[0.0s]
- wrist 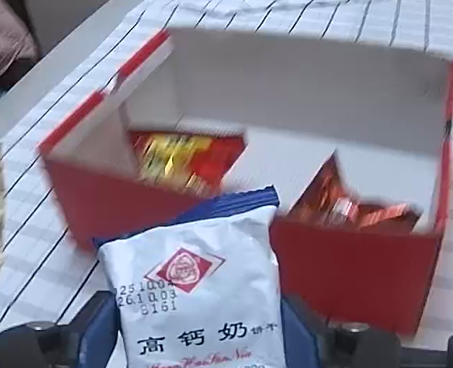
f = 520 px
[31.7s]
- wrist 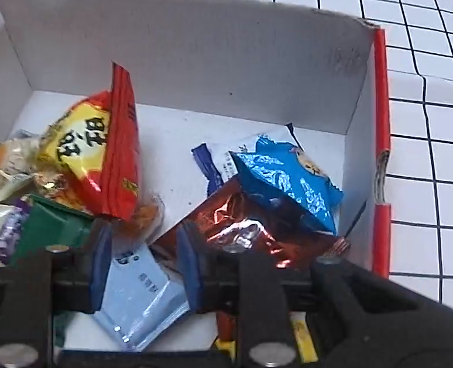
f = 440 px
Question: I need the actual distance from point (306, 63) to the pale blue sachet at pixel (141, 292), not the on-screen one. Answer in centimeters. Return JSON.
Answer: {"answer_cm": 18.0}

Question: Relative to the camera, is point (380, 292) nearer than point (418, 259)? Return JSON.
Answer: {"answer": true}

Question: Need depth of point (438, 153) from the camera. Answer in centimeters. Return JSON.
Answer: {"answer_cm": 32.6}

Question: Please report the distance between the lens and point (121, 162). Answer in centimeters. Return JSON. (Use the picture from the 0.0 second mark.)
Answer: {"answer_cm": 46.7}

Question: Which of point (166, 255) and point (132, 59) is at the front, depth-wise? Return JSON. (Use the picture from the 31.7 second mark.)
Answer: {"answer": "point (166, 255)"}

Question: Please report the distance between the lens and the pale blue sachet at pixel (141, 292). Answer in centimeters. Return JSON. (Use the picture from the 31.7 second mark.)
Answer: {"answer_cm": 24.8}

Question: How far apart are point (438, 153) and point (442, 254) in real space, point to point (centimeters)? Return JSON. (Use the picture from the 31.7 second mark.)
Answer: {"answer_cm": 8.6}

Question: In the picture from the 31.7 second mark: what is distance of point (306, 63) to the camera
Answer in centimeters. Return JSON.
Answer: {"answer_cm": 28.2}

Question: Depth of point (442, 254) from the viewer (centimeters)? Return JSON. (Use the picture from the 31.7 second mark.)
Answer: {"answer_cm": 28.4}

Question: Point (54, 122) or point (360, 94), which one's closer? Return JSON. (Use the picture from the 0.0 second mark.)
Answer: {"answer": "point (360, 94)"}

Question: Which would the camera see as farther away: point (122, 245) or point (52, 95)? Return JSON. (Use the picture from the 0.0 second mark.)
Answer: {"answer": "point (52, 95)"}

